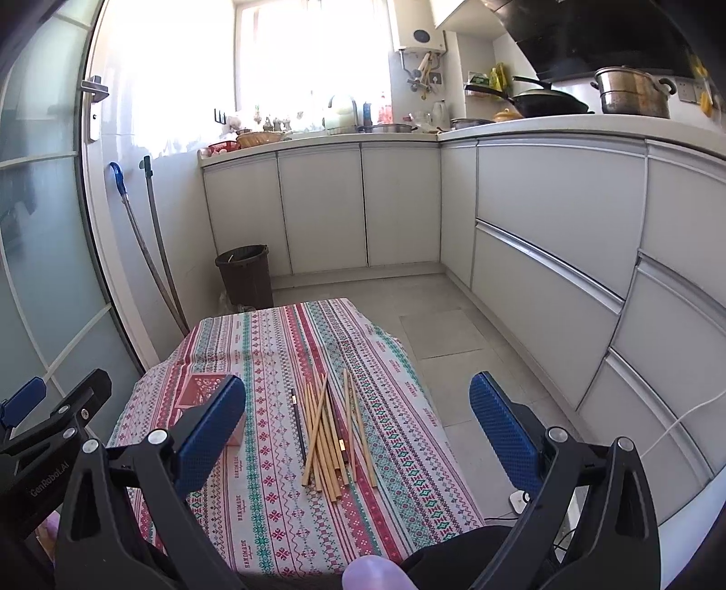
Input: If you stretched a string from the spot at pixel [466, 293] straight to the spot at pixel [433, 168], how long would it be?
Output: Looks like 64.1 cm.
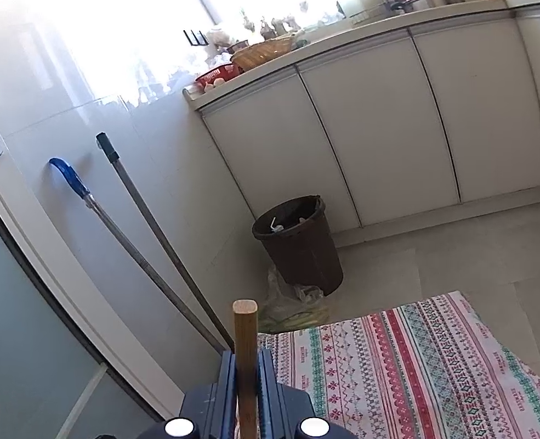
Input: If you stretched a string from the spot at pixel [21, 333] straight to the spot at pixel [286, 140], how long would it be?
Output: Looks like 101.7 cm.
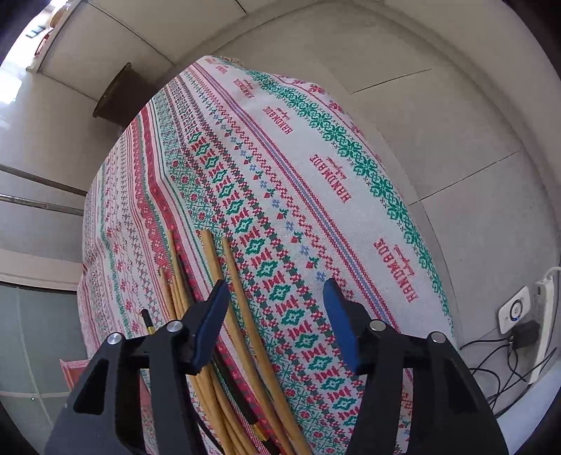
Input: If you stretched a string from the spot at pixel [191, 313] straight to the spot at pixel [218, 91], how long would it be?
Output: Looks like 21.9 cm.
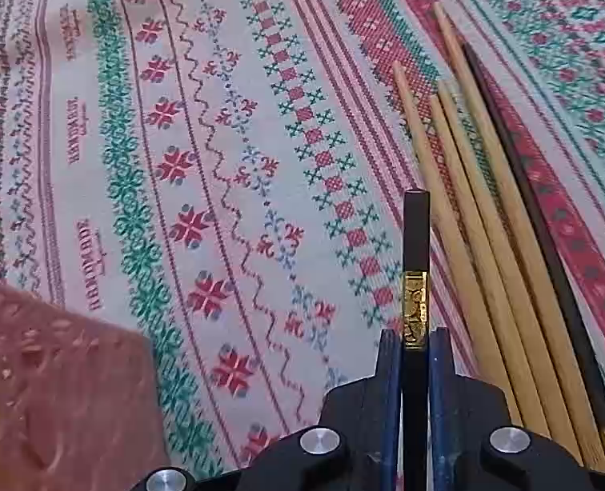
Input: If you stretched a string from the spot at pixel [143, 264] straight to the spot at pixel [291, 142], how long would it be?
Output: Looks like 7.2 cm.
